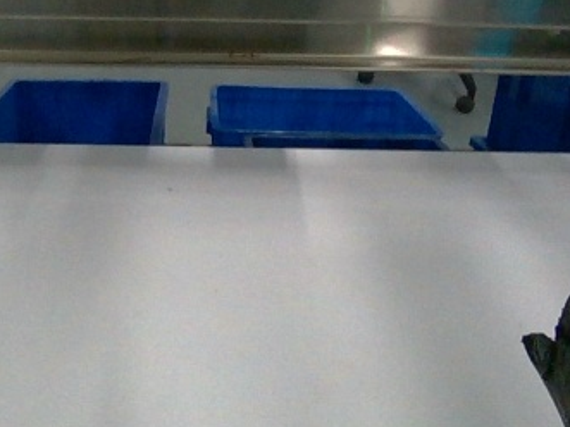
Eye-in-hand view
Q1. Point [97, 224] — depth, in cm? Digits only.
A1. 45

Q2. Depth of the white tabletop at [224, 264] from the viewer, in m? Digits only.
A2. 0.43

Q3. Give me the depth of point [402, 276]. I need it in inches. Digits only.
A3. 17

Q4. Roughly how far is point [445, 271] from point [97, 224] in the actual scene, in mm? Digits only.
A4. 220

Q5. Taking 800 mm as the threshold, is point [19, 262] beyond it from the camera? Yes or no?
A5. no

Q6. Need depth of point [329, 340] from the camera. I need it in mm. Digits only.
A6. 383

